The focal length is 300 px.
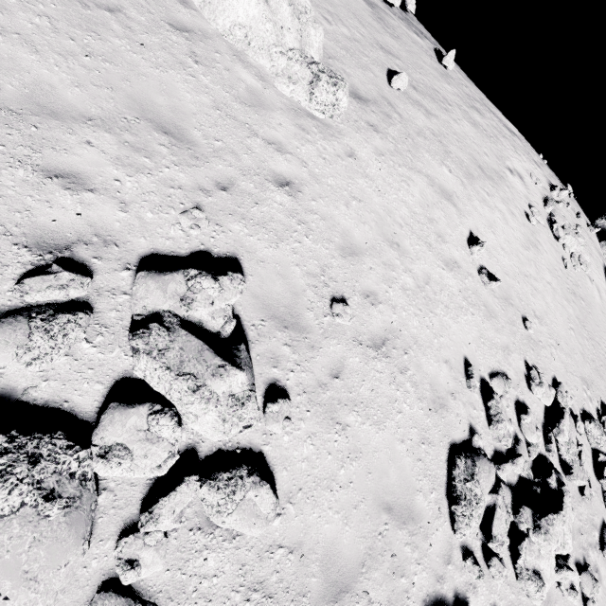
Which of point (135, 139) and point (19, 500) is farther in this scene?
point (135, 139)

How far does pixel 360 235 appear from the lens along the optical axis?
7.55 m

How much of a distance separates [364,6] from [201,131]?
39.7ft

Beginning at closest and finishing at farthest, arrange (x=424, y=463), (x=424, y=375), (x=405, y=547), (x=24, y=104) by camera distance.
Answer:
(x=24, y=104) → (x=405, y=547) → (x=424, y=463) → (x=424, y=375)

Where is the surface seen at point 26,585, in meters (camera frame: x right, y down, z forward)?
(-2.52, 2.58, 2.77)

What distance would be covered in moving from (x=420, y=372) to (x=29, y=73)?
8.97 m

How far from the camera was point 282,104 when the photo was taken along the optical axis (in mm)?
7707

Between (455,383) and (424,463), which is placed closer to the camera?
(424,463)

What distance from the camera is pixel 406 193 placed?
935 centimetres

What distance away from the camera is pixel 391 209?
8.64 m

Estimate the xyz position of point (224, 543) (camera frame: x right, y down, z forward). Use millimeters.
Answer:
(-1006, 3090, 3900)

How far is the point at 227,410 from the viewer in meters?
4.04

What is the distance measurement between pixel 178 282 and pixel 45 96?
11.5 feet

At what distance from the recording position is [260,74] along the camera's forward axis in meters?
7.67

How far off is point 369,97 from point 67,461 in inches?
475

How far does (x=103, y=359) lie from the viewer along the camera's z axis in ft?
12.6

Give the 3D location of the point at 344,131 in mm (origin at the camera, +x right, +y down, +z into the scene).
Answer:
(1188, -4958, 8742)

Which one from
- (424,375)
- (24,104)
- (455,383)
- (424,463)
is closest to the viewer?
(24,104)

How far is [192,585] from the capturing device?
358 centimetres

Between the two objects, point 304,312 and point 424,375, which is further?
point 424,375

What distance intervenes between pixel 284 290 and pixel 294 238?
1.26 metres

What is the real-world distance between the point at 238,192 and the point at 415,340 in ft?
17.3

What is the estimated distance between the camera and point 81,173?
447 cm
